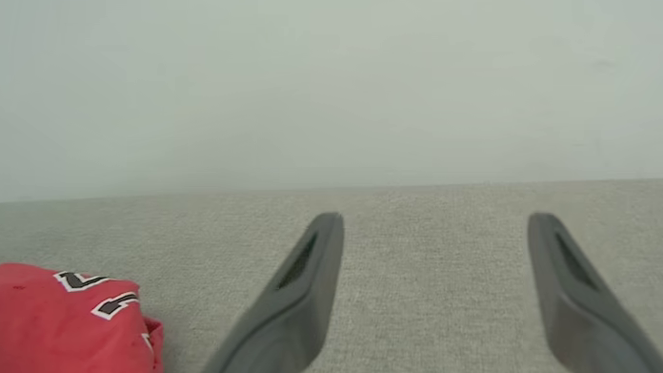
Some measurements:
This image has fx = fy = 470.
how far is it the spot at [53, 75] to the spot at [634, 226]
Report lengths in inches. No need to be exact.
Taking depth into account, the spot at [53, 75] and the spot at [634, 226] are 28 inches apart.
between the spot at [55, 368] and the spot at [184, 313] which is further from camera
Depth comparison of the spot at [55, 368] and the spot at [184, 313]: the farther is the spot at [184, 313].
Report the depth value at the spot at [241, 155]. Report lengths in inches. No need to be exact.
The spot at [241, 155] appears at a camera distance of 26 inches.
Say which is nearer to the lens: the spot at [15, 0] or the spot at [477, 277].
Checking the spot at [15, 0] against the spot at [477, 277], the one with less depth is the spot at [477, 277].
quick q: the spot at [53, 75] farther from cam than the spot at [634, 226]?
yes
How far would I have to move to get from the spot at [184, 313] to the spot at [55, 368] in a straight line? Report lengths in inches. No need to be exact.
Measured point to point, the spot at [184, 313] and the spot at [55, 368] are 4 inches apart.
